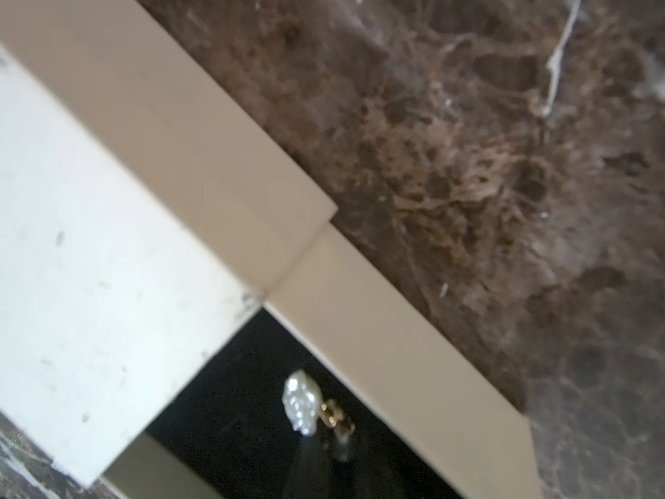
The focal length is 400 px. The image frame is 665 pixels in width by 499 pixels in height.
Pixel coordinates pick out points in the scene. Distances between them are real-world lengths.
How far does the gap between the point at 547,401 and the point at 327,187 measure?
69mm

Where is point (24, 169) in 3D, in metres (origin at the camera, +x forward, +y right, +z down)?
(0.067, -0.051, -0.012)

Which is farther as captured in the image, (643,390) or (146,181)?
(643,390)

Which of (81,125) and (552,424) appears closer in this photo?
(81,125)

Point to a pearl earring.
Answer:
(300, 405)

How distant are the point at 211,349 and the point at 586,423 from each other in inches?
3.36

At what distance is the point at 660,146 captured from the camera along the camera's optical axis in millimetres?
67

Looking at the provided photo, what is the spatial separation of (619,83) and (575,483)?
0.292 feet

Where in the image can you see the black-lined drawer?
(231, 415)

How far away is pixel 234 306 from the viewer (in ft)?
0.210

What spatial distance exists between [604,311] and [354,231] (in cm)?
5.4

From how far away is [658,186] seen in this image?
0.229 ft

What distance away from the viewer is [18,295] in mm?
79

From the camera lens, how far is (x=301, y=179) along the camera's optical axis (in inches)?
3.38

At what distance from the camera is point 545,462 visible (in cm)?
10.3

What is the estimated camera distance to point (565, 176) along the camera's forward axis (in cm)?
7.4

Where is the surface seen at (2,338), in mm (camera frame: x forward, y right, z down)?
(84, -66, 16)

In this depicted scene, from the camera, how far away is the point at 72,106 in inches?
2.41
